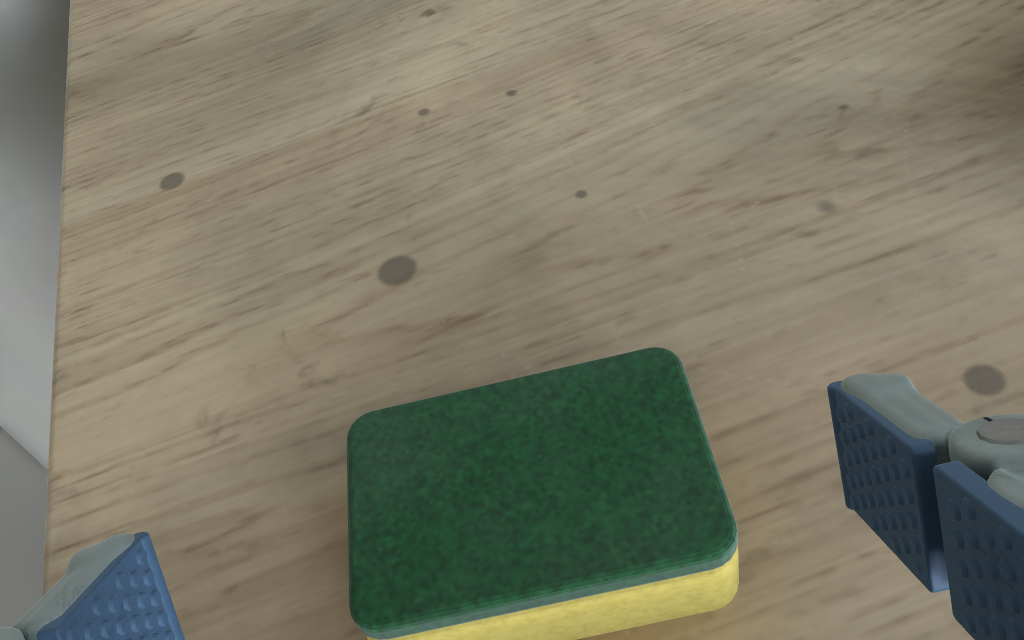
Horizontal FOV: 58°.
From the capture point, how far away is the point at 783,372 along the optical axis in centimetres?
27.8

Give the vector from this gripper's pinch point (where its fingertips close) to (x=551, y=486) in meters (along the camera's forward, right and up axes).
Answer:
(0.065, 0.013, -0.004)

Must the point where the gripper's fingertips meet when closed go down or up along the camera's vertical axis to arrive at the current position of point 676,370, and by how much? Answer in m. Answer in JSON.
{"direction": "up", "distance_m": 0.024}

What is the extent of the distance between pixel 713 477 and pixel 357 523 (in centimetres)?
9.0

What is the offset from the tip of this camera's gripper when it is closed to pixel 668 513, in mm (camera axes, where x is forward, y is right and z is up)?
(54, 40, -8)

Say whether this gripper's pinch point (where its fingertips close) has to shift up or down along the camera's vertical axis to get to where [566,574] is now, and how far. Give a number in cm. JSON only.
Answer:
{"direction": "down", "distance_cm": 2.2}

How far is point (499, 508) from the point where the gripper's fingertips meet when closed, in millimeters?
65

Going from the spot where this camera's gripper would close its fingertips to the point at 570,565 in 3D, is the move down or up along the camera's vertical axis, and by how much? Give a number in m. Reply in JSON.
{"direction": "down", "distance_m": 0.020}

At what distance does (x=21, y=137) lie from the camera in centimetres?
70.5

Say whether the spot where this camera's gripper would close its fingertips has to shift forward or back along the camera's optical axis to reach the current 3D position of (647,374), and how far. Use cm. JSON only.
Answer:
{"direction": "forward", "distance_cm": 8.2}

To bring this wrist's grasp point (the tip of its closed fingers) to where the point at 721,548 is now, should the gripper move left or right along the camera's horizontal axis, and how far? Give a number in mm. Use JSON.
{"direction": "right", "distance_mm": 51}

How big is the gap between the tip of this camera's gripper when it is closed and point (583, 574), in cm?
5.6

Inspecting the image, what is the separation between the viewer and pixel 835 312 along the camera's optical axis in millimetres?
289

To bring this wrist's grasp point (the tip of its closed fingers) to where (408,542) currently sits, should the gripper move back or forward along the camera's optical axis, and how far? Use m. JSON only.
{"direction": "forward", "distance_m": 0.063}

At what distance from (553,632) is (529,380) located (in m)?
0.066

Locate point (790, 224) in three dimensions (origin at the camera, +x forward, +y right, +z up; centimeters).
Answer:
(31.7, 9.6, 3.3)

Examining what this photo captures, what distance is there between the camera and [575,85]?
39.4 centimetres

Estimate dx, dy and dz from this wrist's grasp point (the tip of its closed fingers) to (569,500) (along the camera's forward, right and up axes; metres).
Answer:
(0.062, 0.017, -0.007)

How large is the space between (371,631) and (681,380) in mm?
101

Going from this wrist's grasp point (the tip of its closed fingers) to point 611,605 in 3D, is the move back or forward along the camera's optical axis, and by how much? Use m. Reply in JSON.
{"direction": "forward", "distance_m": 0.057}
